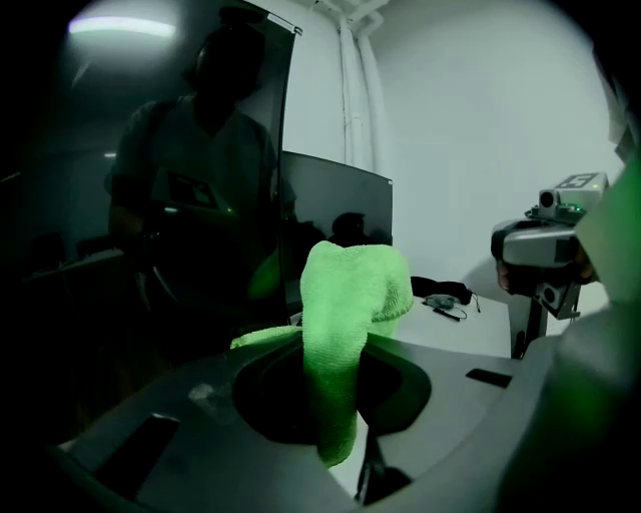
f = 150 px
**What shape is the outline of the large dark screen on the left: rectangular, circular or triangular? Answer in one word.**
Rectangular

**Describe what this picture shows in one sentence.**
A fuzzy green cloth hangs in front of the camera at the gripper, with dark reflective screens behind it, a white wall with pipes, and another handheld device on the right.

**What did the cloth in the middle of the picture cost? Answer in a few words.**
Can't tell from the photo.

**Compare the depth of the green cloth @ [345, 300] and pixel [434, 276]. Which is farther? Format: JSON**
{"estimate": "pixel [434, 276]"}

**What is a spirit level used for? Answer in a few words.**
Checking surfaces are level or plumb.

**Distance, the green cloth @ [345, 300] to pixel [366, 133], in cm? Format: JSON**
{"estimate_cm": 95.7}

